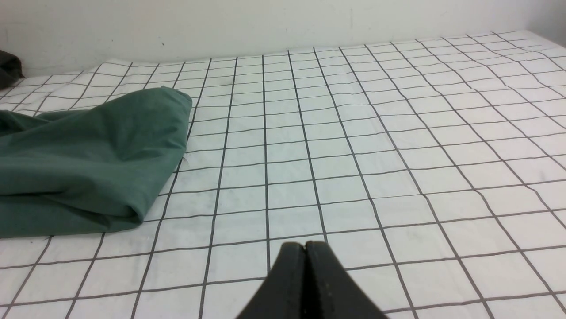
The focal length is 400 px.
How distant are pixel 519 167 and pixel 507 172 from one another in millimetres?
17

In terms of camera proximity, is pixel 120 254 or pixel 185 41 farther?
pixel 185 41

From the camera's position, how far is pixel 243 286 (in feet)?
0.98

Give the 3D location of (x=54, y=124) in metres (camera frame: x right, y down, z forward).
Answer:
(-0.269, -0.048, 0.457)

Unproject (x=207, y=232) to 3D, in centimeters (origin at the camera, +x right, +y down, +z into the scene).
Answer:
(-7.4, 5.8, 35.0)

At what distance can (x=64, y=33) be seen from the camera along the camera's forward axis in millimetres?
732

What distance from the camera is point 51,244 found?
34.8cm

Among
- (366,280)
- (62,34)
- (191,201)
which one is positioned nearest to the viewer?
(366,280)

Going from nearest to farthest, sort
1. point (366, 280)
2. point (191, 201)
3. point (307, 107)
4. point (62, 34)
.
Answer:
point (366, 280)
point (191, 201)
point (307, 107)
point (62, 34)

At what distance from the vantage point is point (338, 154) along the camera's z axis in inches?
17.56

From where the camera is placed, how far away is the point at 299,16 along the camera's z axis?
2.436 feet

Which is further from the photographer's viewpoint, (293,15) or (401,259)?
(293,15)

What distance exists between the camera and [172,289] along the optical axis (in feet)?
0.98

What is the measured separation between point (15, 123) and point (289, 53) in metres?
0.46

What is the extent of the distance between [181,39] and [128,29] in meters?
0.10

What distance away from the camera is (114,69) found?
0.73 meters

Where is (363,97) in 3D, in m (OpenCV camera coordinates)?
(0.102, -0.098, 0.570)

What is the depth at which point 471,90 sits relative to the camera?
56.7cm

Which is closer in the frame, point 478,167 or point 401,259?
point 401,259

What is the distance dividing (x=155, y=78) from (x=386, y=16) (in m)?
0.43

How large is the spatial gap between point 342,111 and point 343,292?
0.47m

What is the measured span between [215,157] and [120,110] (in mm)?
121

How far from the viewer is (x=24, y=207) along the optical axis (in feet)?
1.17
